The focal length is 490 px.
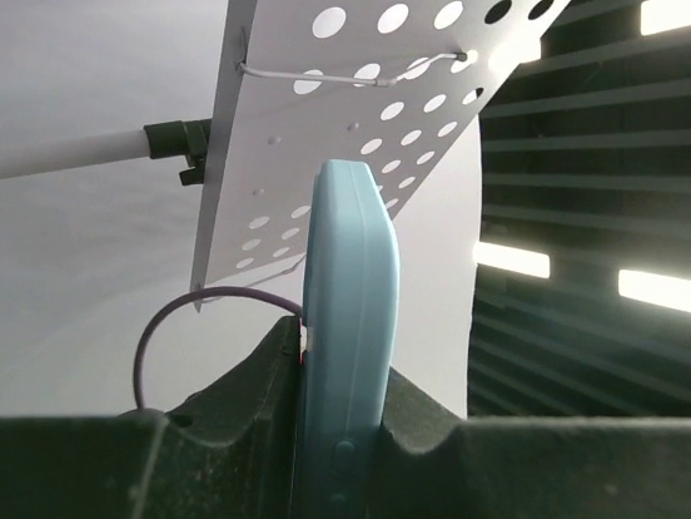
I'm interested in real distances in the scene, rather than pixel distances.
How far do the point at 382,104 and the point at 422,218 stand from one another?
0.448 metres

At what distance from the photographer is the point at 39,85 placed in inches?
21.66

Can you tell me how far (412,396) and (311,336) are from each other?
0.021m

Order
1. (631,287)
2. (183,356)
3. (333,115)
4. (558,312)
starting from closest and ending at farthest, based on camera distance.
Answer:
(333,115), (183,356), (631,287), (558,312)

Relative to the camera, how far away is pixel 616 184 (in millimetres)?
2443

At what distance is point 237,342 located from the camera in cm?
70.4

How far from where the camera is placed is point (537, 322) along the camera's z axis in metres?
2.919

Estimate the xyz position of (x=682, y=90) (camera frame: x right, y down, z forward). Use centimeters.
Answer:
(142.0, -70.8, 210.9)

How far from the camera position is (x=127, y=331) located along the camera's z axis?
628 millimetres

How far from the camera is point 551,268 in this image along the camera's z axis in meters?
2.831

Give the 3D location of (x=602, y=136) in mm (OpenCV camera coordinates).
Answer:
(1269, -608, 2461)

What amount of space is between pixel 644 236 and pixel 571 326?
24.74 inches

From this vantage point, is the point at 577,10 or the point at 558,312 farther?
the point at 558,312

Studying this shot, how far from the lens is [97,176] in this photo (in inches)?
22.63

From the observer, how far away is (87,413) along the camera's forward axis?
0.625 meters

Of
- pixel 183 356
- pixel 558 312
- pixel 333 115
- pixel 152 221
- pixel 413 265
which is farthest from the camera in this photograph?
pixel 558 312

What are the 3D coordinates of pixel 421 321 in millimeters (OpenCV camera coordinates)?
(131, 107, 852)

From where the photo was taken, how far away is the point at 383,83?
12.75 inches

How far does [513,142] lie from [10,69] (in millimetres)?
2815

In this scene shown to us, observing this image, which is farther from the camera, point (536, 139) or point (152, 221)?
point (536, 139)

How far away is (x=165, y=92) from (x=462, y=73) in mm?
409

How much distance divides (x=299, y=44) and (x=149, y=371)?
0.530 metres

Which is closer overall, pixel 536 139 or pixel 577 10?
pixel 577 10
